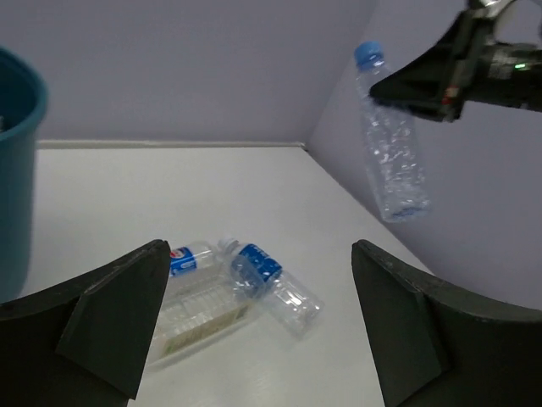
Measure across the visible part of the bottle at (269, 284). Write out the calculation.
Physical size ≈ 20.9 cm
Opposite edges: (220, 241), (312, 322)
Size in pixels = √((312 - 220)² + (322 - 241)²) = 123 px
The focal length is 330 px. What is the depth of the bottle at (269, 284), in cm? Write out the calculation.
Distance from the camera = focal length · physical size / size in pixels = 330 · 20.9 / 123 = 56.1 cm
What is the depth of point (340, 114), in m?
1.03
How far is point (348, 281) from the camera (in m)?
0.68
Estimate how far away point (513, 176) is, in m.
0.71
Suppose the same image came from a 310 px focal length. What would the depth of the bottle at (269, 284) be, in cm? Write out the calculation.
Distance from the camera = focal length · physical size / size in pixels = 310 · 20.9 / 123 = 52.7 cm
